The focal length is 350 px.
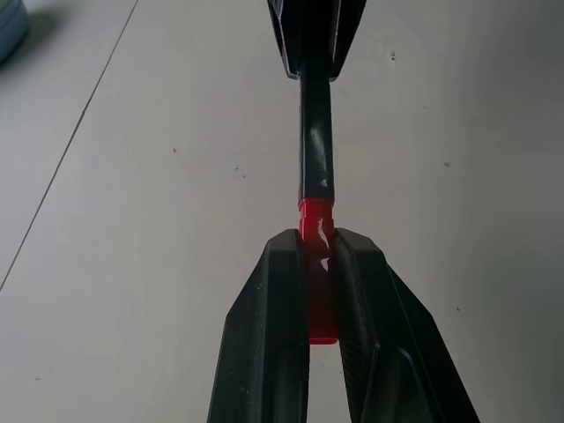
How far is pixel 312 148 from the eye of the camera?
0.331 feet

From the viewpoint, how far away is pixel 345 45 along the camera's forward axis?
0.105 metres

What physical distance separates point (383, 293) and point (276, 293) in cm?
2.0

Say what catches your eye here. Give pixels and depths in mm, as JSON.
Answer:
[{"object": "marker", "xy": [316, 132], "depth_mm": 103}, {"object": "cap", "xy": [316, 231], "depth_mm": 92}]

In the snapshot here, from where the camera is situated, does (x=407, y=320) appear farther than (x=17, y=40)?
No

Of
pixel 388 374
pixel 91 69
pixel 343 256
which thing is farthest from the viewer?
pixel 91 69

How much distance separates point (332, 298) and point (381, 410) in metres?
0.027

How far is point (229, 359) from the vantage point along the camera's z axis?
0.197 feet

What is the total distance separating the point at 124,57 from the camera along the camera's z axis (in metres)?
0.298

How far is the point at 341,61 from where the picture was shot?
108mm

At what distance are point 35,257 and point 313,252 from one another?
190 millimetres

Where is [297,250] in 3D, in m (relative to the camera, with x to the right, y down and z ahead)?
(0.003, 0.008, 0.077)

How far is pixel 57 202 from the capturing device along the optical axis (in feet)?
0.731

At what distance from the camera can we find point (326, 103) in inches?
4.15

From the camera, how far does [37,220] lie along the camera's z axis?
0.720ft

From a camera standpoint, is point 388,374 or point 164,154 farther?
point 164,154

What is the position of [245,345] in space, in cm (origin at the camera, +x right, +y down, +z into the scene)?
(-0.6, 2.3, 6.0)

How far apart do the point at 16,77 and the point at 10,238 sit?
219 millimetres
